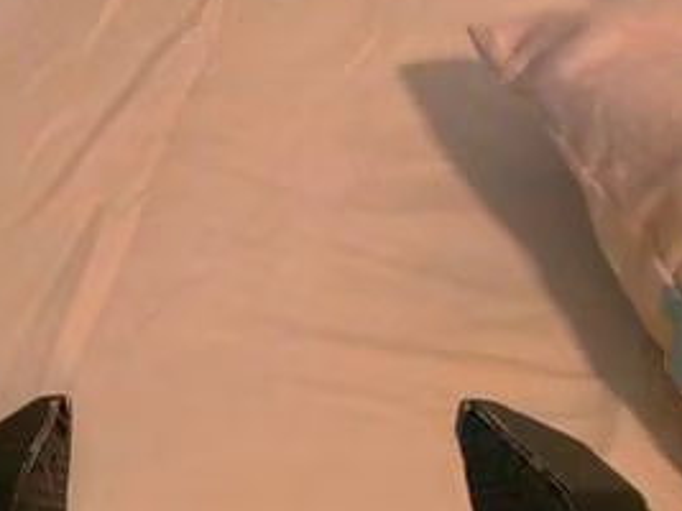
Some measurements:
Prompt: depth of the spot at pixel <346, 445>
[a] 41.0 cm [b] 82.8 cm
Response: a

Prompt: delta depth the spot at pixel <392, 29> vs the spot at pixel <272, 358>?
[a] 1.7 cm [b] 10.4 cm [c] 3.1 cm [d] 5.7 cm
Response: b

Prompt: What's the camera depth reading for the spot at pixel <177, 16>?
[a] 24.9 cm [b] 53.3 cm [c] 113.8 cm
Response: b

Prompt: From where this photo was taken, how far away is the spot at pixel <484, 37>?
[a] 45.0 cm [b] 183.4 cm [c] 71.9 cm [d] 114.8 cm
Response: a

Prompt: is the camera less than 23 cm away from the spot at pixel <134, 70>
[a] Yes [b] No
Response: b

